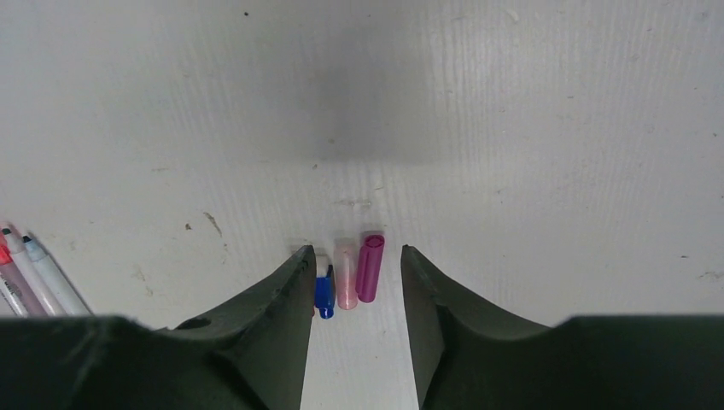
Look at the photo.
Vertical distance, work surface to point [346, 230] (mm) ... 0
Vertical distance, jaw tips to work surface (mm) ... 58
